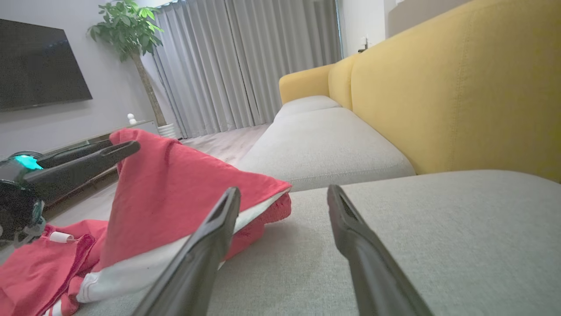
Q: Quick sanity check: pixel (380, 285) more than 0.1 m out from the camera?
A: no
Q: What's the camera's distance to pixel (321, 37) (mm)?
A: Pixel (321, 37) sits about 3059 mm away.
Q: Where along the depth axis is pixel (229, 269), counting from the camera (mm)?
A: Approximately 265 mm.
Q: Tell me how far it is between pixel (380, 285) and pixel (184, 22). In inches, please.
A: Around 161.7 in, point to point.
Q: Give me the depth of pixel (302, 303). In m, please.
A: The depth is 0.207 m.
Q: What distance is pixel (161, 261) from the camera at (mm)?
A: It's about 196 mm away.
